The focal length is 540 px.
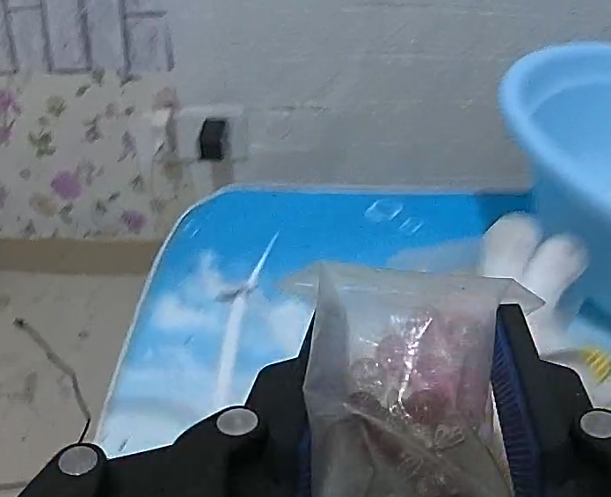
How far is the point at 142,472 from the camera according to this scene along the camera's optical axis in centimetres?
7.7

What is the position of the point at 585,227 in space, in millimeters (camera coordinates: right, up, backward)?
(132, 8, -232)

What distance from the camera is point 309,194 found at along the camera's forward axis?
1.226 ft

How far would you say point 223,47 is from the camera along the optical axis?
2.508 ft

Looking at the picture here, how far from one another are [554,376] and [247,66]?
2.519 ft

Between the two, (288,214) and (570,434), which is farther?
(288,214)

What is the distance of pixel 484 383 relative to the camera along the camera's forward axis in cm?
10.6

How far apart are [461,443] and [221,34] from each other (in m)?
0.755

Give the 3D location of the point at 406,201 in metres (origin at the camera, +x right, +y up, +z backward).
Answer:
(0.069, 0.032, -0.361)

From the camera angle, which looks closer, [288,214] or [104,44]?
[288,214]

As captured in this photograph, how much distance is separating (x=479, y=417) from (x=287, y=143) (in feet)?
2.631

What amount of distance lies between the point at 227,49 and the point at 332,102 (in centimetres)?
18.5

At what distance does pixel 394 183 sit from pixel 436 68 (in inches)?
8.88

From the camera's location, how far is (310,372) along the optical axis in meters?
0.098

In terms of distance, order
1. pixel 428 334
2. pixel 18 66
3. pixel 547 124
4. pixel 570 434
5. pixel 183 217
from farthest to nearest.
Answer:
pixel 18 66, pixel 183 217, pixel 547 124, pixel 428 334, pixel 570 434

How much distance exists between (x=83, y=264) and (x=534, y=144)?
3.377ft

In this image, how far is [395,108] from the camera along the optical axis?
820 mm

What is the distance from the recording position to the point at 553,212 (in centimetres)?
26.1

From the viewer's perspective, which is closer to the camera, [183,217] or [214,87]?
[183,217]

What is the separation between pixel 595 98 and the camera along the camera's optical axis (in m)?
0.337

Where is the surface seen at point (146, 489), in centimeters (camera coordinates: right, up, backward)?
(-2.5, -3.6, -7.4)

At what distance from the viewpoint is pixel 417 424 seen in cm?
10.2

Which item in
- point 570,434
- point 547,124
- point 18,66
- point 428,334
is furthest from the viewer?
point 18,66
